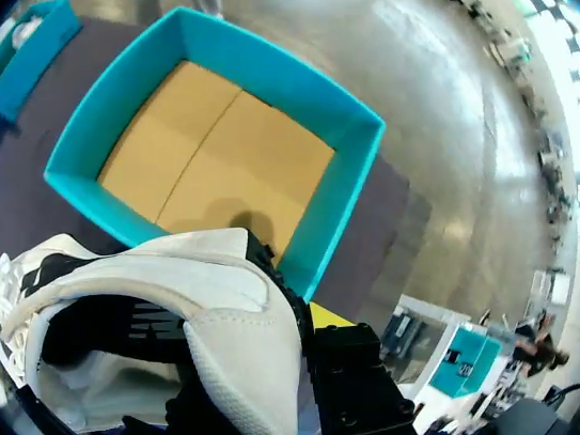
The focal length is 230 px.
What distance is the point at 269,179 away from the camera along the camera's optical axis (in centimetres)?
37.1

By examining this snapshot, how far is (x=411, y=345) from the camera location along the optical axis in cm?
84.2

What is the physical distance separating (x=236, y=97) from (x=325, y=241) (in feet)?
0.944

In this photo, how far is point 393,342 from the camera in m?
0.893

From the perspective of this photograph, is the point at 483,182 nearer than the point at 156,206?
No

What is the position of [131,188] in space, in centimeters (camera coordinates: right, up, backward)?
(-25.6, 4.8, -29.7)

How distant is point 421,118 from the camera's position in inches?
63.03

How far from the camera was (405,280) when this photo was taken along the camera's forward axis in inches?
18.78

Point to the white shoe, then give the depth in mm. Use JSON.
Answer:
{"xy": [149, 274], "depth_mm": 72}

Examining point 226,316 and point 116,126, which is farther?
point 116,126

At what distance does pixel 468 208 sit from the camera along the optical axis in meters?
1.821

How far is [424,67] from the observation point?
5.558ft

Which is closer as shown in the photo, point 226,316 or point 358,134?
point 226,316

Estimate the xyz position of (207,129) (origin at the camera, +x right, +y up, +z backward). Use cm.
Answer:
(-13.7, 14.6, -33.7)

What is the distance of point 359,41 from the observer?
1.428 meters

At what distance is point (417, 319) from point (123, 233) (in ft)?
3.713

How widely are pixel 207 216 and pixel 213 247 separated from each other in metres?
0.249

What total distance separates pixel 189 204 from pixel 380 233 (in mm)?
372
